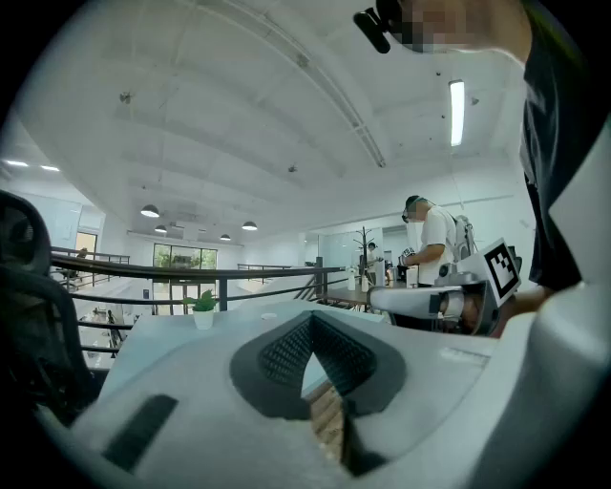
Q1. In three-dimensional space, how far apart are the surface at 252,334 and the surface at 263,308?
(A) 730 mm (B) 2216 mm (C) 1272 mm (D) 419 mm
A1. D

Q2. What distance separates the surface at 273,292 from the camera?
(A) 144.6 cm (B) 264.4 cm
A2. A

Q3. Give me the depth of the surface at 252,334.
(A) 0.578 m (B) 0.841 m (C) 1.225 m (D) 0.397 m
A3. A

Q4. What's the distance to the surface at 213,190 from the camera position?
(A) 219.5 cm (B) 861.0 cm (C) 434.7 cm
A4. C

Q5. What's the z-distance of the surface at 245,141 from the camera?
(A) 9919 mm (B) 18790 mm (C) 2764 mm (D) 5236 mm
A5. C

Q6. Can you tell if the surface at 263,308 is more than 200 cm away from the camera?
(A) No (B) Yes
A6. A

